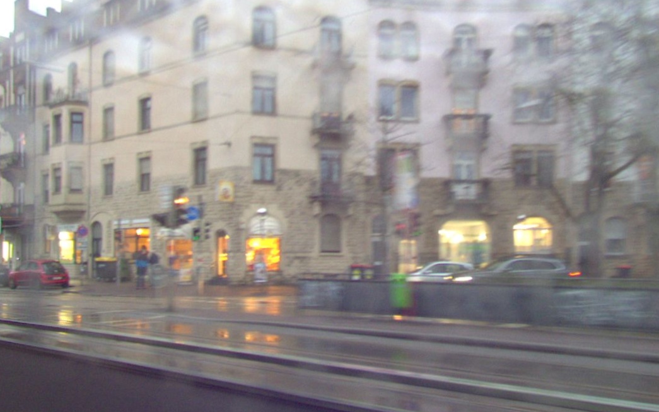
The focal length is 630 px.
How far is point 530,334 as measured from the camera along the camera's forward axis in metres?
10.6

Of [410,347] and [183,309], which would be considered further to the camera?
[183,309]

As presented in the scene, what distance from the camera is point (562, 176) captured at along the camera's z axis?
3470 centimetres

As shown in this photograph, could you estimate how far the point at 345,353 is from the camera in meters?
14.0

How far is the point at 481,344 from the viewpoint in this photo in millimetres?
10103

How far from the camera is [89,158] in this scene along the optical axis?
40.5m

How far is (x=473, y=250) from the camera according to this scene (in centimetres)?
3456

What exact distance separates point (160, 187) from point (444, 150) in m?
16.0

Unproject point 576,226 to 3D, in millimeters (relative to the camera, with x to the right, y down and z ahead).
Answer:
(13431, 1124, 34397)

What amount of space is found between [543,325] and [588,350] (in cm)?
216

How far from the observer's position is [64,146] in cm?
4039

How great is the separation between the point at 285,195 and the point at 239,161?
292cm

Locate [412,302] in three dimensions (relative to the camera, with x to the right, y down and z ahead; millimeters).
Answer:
(1726, 1967, 13081)

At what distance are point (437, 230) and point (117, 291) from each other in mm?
16915

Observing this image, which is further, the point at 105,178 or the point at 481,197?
the point at 105,178

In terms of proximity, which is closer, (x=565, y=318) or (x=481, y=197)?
(x=565, y=318)

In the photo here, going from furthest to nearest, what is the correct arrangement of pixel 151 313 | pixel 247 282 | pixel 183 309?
pixel 247 282 → pixel 183 309 → pixel 151 313

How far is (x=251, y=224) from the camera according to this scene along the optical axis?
31489 mm

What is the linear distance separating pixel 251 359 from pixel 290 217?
24.0ft

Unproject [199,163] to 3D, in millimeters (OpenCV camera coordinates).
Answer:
(-7018, -2239, 33995)

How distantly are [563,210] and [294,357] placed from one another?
649 inches

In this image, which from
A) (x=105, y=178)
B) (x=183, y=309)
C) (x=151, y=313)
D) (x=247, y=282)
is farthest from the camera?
(x=105, y=178)

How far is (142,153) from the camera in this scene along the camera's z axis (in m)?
37.0
